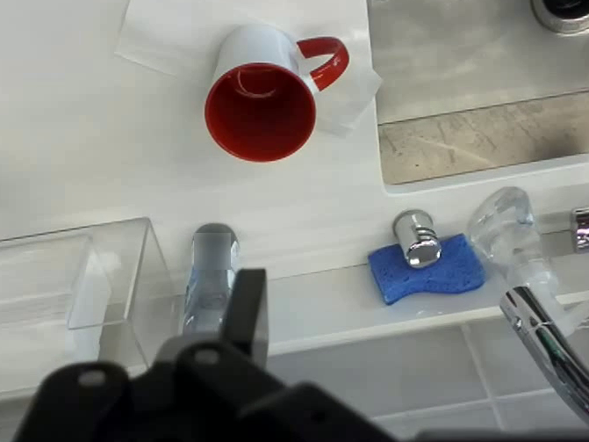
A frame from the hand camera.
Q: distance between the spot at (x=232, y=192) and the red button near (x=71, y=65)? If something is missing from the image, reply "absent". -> absent
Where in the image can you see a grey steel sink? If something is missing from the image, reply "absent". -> (x=485, y=57)
